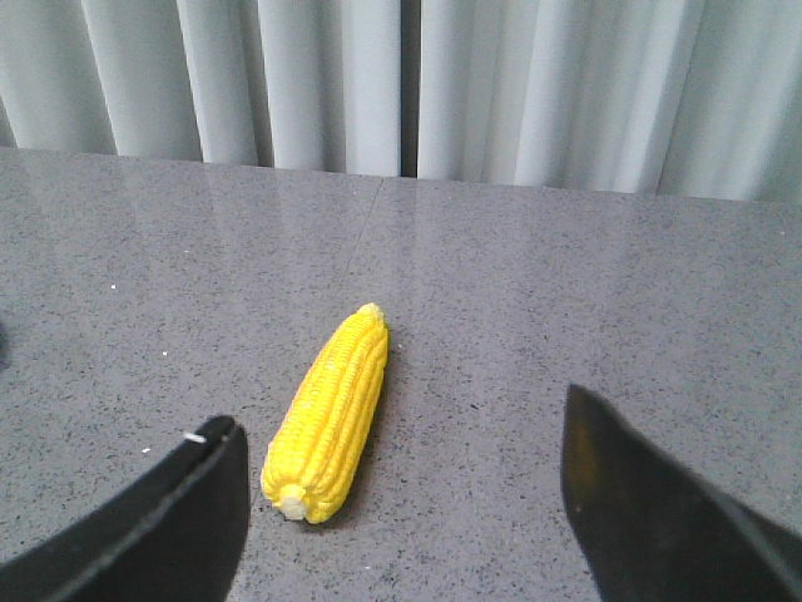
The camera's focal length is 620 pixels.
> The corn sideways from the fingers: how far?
Maybe 0.043 metres left.
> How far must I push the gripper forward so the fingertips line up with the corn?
That'd be 0.205 metres.
